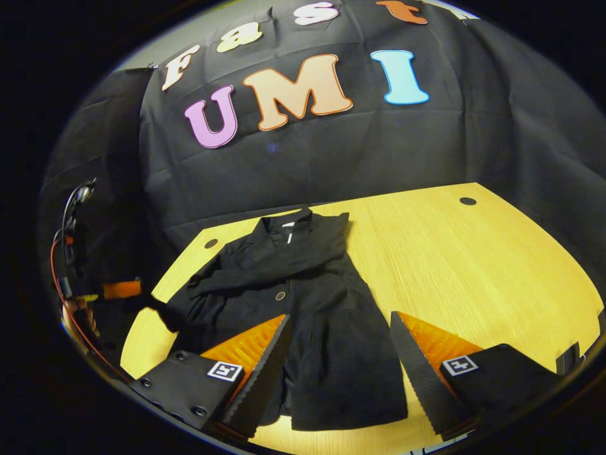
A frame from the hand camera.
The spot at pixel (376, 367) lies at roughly 0.18 metres from the camera.
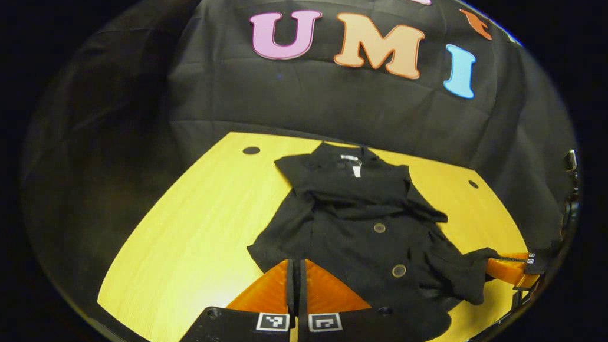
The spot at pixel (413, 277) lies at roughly 0.19 metres from the camera.
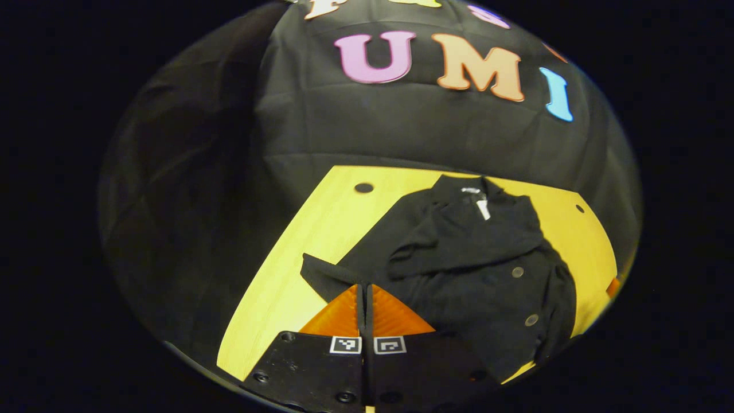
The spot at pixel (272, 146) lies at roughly 0.68 metres from the camera.
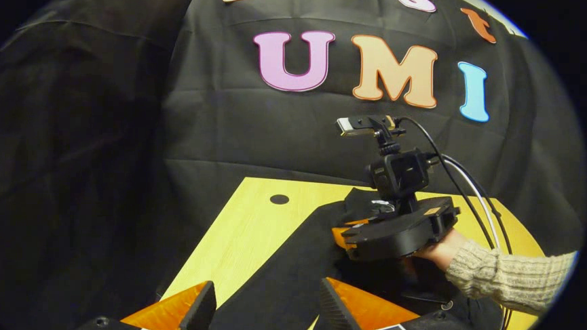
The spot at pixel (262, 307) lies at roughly 0.22 metres from the camera.
